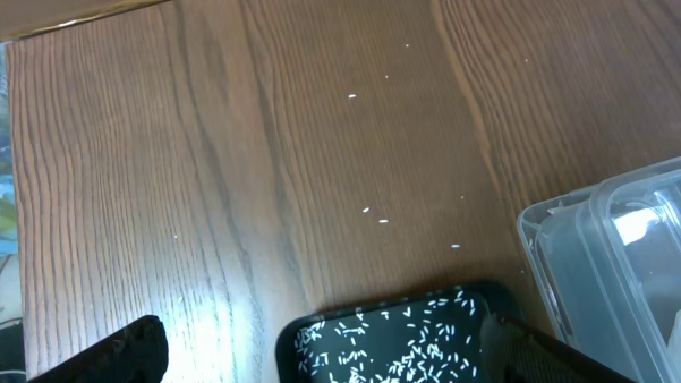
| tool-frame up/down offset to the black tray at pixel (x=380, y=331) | 16 cm down. |
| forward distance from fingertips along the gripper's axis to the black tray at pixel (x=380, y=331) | 16 cm. |
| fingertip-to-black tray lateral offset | 5 cm right. |
